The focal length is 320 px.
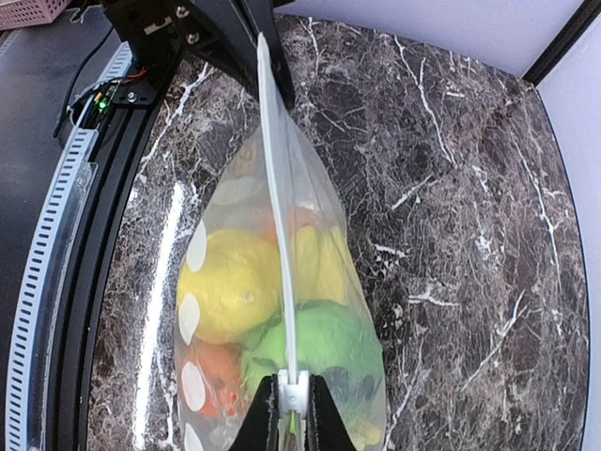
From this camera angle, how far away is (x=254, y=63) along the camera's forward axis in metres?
0.102

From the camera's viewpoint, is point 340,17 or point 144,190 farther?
point 340,17

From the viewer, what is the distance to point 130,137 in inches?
15.01

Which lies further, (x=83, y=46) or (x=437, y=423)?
(x=83, y=46)

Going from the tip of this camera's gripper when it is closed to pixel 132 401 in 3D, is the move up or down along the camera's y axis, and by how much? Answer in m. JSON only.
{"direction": "down", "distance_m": 0.134}

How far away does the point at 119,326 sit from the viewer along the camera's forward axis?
0.304m

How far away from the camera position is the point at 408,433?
293 millimetres

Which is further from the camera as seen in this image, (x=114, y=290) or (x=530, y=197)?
(x=530, y=197)

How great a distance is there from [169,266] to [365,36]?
49.5 cm

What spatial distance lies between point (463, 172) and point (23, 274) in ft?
1.997

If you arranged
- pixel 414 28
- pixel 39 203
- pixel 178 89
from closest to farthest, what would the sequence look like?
pixel 39 203
pixel 178 89
pixel 414 28

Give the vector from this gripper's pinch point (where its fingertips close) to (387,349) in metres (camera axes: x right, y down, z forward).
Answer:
(0.104, 0.083, 0.231)

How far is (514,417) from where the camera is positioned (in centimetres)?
30.1

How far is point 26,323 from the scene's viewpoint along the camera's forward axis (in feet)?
0.936

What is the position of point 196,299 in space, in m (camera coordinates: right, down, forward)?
(-0.051, 0.039, 0.164)

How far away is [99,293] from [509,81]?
79.3 cm

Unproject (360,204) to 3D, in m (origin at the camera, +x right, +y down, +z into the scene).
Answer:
(0.082, -0.026, 0.380)

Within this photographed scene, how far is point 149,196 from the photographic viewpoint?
357 millimetres

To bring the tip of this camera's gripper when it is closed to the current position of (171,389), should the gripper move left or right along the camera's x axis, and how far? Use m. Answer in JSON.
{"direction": "left", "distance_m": 0.125}

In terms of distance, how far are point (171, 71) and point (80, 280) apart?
1.059ft

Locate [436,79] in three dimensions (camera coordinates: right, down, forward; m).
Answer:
(0.249, -0.253, 0.477)

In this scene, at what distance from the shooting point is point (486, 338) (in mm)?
336

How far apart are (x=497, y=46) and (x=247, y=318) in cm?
74.1

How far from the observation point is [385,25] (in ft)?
1.769

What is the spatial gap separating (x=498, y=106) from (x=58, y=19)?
909 millimetres

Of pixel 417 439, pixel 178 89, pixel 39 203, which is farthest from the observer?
pixel 178 89

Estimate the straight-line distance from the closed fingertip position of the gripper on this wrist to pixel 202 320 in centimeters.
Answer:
8.2
